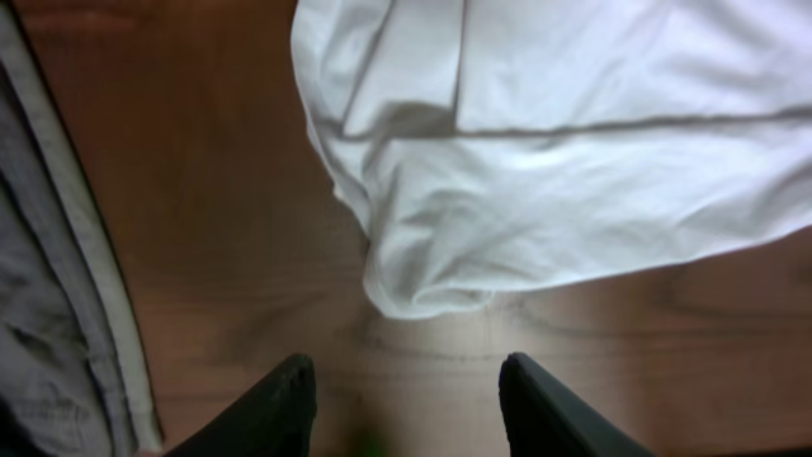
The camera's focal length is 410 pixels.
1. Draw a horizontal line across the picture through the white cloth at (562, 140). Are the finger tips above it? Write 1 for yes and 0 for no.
0
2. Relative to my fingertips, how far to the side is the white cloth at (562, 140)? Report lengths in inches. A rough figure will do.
4 in to the right
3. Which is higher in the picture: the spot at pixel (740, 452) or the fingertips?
the fingertips
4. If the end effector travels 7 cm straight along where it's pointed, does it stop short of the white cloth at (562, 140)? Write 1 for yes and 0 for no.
1
